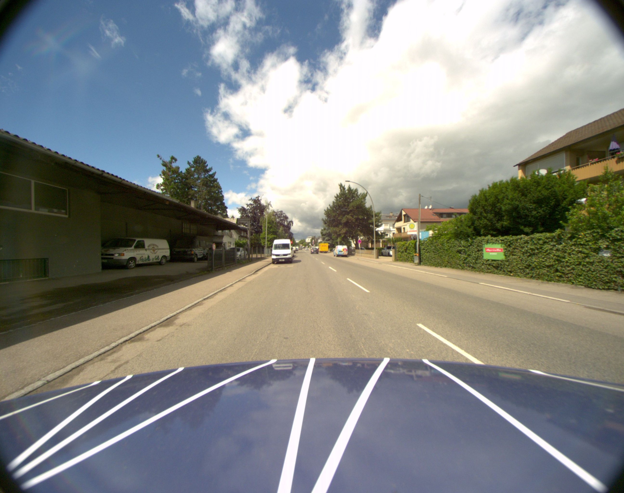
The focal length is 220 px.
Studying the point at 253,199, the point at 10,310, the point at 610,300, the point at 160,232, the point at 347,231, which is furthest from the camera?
the point at 253,199

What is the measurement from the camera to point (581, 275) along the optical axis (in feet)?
24.3

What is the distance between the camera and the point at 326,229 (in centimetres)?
7623

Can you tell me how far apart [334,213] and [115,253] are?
1160 inches

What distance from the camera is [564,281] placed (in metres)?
7.93

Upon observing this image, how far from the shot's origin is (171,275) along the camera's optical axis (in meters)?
11.8

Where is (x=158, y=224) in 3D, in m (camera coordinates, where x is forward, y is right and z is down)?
(18.22, -12.89, -2.02)

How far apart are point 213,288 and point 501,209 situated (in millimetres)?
13762

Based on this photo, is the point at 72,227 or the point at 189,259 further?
the point at 189,259

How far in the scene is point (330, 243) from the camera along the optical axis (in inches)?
2890

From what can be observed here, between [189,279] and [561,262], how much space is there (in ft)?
50.5

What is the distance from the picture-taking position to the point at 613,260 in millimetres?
6640

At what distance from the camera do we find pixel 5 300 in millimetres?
6060

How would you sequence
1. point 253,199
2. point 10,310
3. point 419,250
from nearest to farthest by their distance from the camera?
point 10,310 → point 419,250 → point 253,199

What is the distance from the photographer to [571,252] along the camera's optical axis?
764cm

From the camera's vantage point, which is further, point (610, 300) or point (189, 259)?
point (189, 259)

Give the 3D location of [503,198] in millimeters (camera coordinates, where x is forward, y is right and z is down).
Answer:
(10033, 8732, -2316)

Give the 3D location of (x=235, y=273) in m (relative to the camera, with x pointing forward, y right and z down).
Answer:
(14.25, -5.09, 1.57)

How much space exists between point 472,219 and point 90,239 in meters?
20.0

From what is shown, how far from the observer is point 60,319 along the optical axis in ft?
16.3

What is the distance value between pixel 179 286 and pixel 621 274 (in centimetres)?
1498

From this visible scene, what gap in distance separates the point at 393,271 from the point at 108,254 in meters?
16.6
